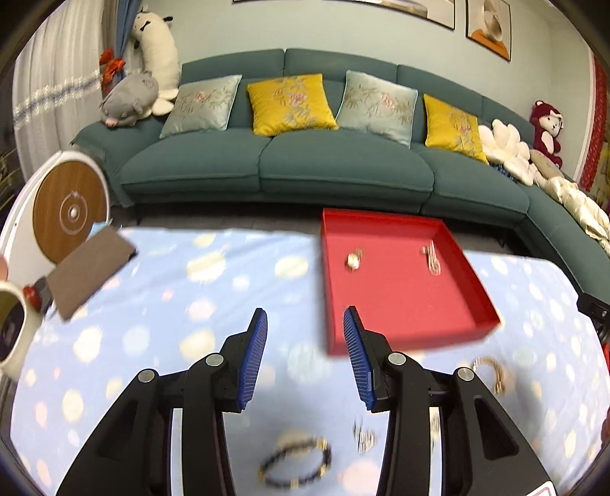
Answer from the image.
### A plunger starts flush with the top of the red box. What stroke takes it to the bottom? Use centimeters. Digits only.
4.7

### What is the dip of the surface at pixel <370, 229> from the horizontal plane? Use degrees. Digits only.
83

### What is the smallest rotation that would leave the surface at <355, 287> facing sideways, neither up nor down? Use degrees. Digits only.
90

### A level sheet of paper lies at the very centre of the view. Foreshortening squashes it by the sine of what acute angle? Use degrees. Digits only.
41

